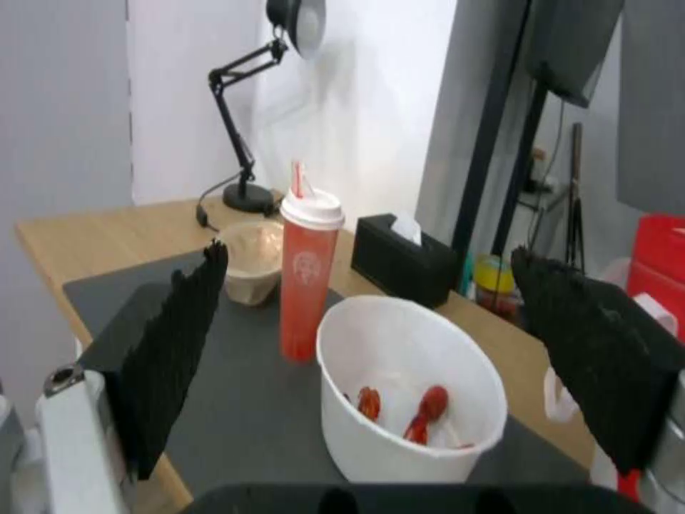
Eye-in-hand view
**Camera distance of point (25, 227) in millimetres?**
Approximately 664 mm

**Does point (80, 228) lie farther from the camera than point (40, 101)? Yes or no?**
No

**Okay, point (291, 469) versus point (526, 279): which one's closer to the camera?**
Point (526, 279)

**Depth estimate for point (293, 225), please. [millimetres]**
Approximately 463 mm

